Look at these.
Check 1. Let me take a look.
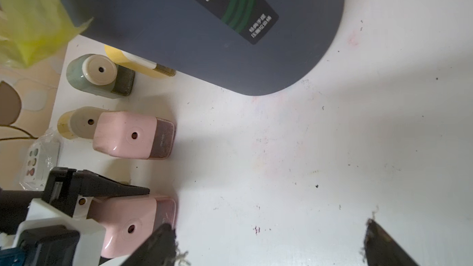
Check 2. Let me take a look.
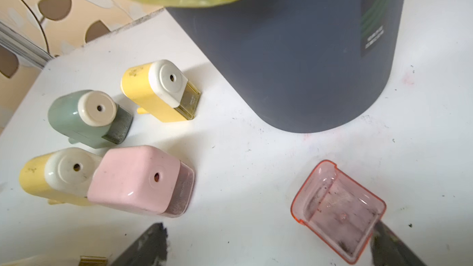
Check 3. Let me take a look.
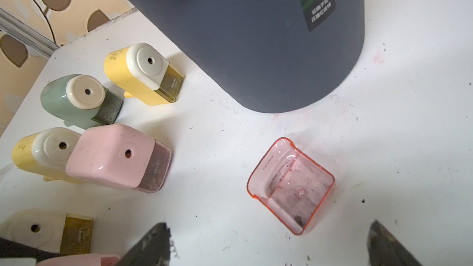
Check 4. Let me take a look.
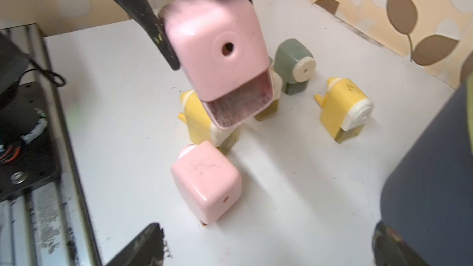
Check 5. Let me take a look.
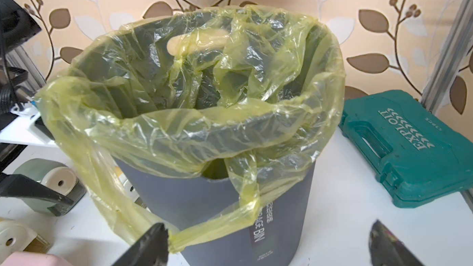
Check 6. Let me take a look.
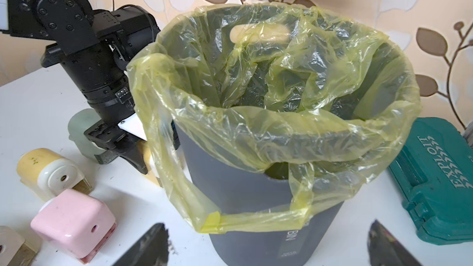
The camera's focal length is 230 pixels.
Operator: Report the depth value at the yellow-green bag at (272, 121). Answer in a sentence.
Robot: The yellow-green bag at (272, 121) is at a depth of 12.8 cm.
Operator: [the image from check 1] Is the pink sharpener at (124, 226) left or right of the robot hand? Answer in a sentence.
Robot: Aligning the TCP with the pink sharpener at (124, 226) requires a shift to the left.
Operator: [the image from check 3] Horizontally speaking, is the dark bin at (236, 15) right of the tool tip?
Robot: no
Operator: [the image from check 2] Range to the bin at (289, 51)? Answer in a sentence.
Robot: By my estimate, the bin at (289, 51) is 15.6 cm from the camera.
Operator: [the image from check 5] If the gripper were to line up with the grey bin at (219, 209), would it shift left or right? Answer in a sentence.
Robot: The lateral correction needed for the grey bin at (219, 209) is to the left.
